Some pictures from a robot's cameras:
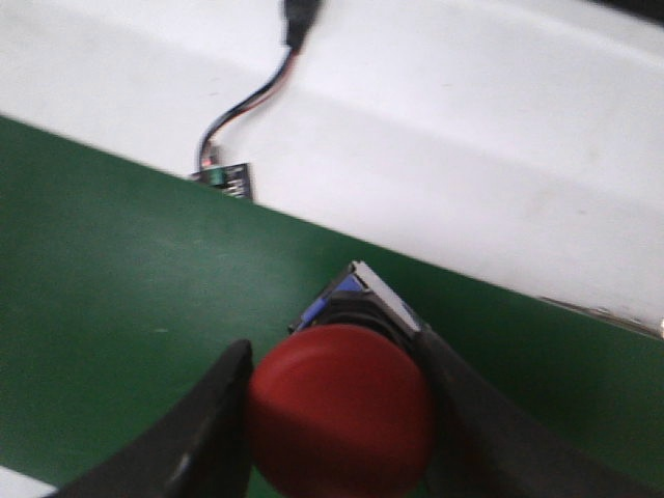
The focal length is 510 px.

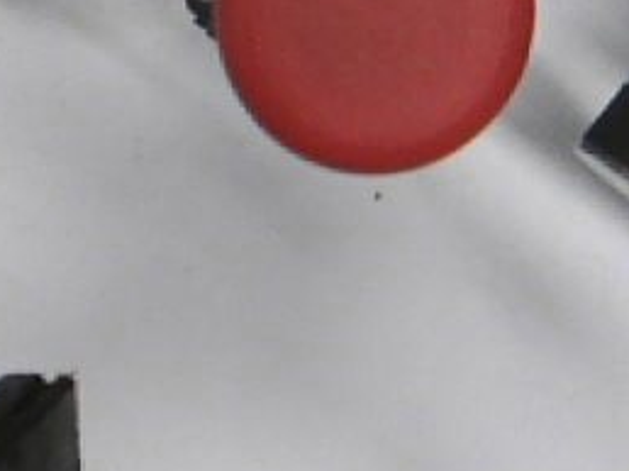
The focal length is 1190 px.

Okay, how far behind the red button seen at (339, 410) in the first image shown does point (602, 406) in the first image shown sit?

0.136 meters.

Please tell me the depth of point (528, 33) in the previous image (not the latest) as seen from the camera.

It's roughly 0.300 meters from the lens.

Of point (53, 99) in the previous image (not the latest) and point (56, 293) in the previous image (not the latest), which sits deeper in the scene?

Point (53, 99) in the previous image (not the latest), it's more distant.

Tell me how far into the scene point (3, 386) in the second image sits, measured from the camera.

Maybe 0.113 meters.

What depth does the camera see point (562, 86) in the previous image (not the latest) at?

It's 0.298 meters away.

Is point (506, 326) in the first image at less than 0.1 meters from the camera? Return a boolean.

False

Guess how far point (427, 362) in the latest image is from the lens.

I'd estimate 0.231 meters.

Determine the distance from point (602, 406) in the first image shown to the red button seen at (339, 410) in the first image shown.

The distance is about 0.184 meters.

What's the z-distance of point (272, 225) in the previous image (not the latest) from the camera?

Roughly 0.231 meters.

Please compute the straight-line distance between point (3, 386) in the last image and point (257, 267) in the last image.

The distance is about 0.113 meters.

